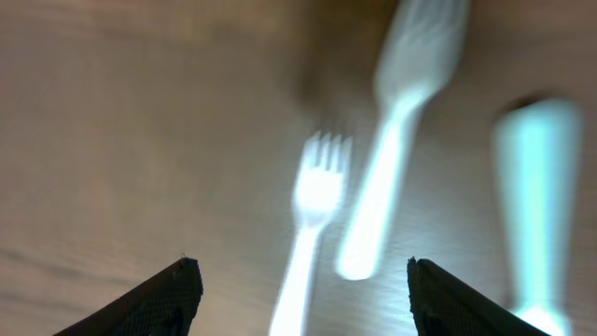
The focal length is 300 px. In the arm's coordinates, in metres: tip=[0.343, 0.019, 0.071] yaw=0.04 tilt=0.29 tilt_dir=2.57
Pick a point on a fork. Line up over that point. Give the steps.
Fork: pixel (320, 185)
Where the gripper would land: (332, 188)
Gap right in the image ≈ -0.007 m
Gap up in the image ≈ 0.001 m
Image right, in the arm's axes = (cos(yaw), sin(yaw)) = (cos(0.04), sin(0.04)) = (0.999, 0.040)
Image up, in the arm's axes = (-sin(yaw), cos(yaw)) = (-0.040, 0.999)
Move = gap right × image right + gap up × image up = -0.007 × (0.999, 0.040) + 0.001 × (-0.040, 0.999) = (-0.007, 0.001) m
New position = tip + move = (0.343, 0.019) + (-0.007, 0.001) = (0.336, 0.020) m
Distance to move = √((-0.007)² + 0.001²) = 0.007 m
Lined up already (within 0.02 m)? 0.007 < 0.02, so yes
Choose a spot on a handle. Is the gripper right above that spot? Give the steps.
Handle: pixel (289, 317)
Where the gripper would land: (332, 188)
Gap right in the image ≈ -0.026 m
Gap up in the image ≈ -0.099 m
Image right, in the arm's axes = (cos(yaw), sin(yaw)) = (cos(0.04), sin(0.04)) = (0.999, 0.040)
Image up, in the arm's axes = (-sin(yaw), cos(yaw)) = (-0.040, 0.999)
Move = gap right × image right + gap up × image up = -0.026 × (0.999, 0.040) + (-0.099) × (-0.040, 0.999) = (-0.022, -0.100) m
New position = tip + move = (0.343, 0.019) + (-0.022, -0.100) = (0.321, -0.081) m
Distance to move = √((-0.022)² + (-0.100)²) = 0.102 m
Lined up (within 0.02 m)? 0.102 ≥ 0.02, so no
